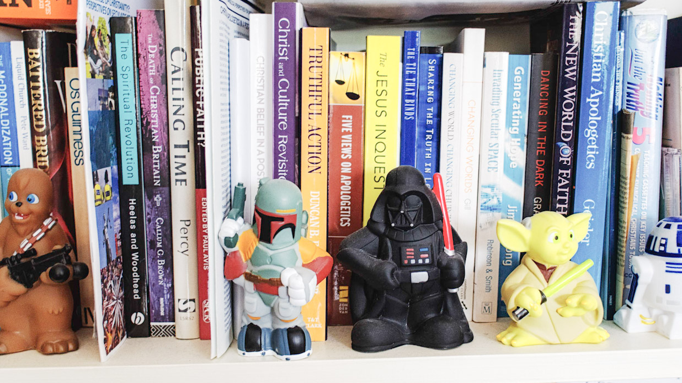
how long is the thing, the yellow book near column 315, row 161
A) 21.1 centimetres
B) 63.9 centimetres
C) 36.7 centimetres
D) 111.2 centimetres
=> A) 21.1 centimetres
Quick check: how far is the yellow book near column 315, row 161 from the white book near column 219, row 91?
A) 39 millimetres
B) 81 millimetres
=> B) 81 millimetres
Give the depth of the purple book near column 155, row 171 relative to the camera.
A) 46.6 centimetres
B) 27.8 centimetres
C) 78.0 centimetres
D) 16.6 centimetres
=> A) 46.6 centimetres
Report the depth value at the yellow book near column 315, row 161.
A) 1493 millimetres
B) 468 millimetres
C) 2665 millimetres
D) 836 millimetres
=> B) 468 millimetres
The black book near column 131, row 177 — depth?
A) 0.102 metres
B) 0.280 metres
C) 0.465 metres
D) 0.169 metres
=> C) 0.465 metres
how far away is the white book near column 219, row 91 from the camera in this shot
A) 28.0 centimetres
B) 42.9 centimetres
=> B) 42.9 centimetres
